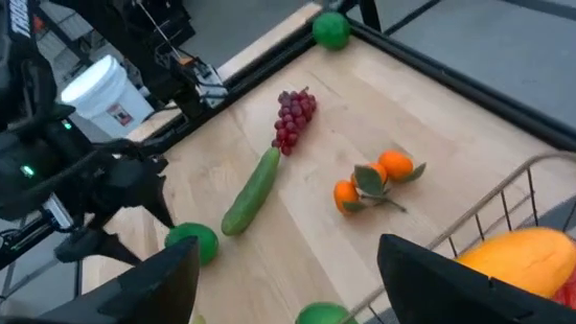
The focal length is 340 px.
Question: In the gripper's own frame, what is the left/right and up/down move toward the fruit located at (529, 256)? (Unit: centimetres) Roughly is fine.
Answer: 19 cm right and 8 cm down

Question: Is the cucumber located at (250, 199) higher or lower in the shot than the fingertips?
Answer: Higher

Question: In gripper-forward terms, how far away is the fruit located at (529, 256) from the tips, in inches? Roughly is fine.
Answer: 5 in

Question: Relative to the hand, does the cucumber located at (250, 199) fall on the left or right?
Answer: Left

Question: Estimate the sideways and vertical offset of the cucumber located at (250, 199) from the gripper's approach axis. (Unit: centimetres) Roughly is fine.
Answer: 2 cm left and 14 cm down

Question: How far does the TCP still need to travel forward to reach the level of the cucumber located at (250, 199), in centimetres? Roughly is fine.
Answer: 39 cm

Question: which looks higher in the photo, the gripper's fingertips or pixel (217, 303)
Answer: The gripper's fingertips

